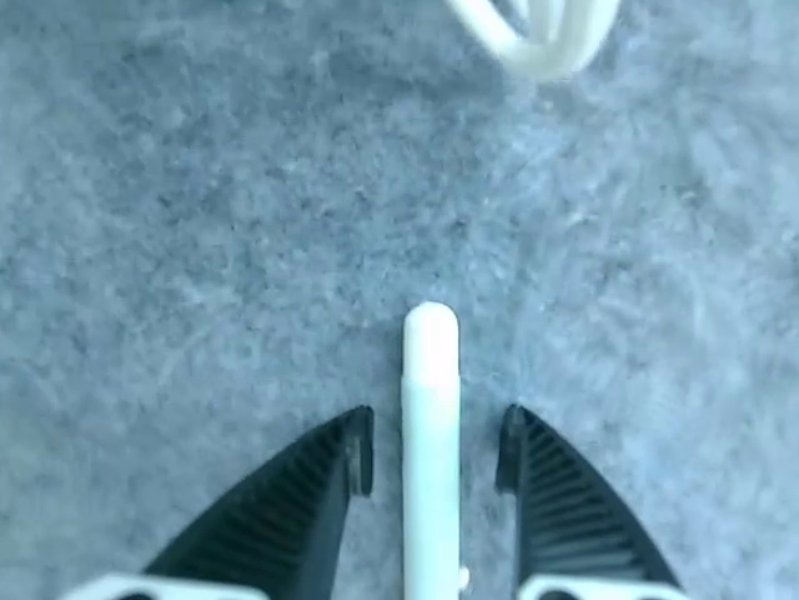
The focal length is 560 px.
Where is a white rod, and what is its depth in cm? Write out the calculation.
Location: (431, 376)
Edges: (403, 451), (459, 450)
Apparent size = √((459 - 403)² + (451 - 450)²) = 56 px
Actual size ≈ 1.2 cm
Distance = focal length · actual size / apparent size = 560 · 1.2 / 56 = 12.0 cm
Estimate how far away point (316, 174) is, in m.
0.12
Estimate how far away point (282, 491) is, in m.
0.10
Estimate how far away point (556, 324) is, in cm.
12.3
